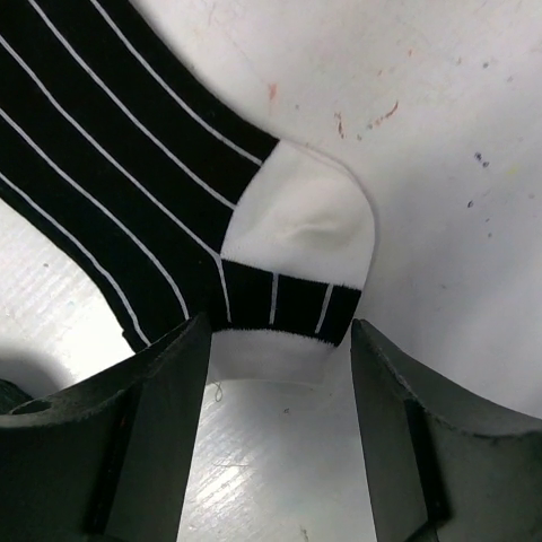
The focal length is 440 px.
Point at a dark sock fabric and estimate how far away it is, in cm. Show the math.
Location: (68, 107)
Endpoints: (66, 253), (222, 104)
Size in the image = √((222 − 66)² + (253 − 104)²) = 216 px
Real size ≈ 7.8 cm
Depth = focal length × real size / size in the image = 440 × 7.8 / 216 = 15.9 cm
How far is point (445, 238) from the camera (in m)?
0.159
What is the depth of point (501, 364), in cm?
16.1
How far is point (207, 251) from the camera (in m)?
0.156
